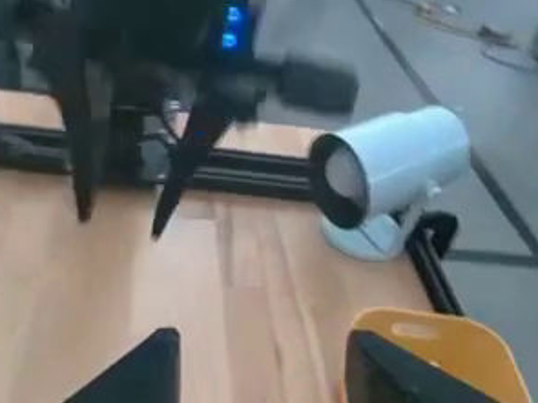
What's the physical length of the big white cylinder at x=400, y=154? 178 mm.
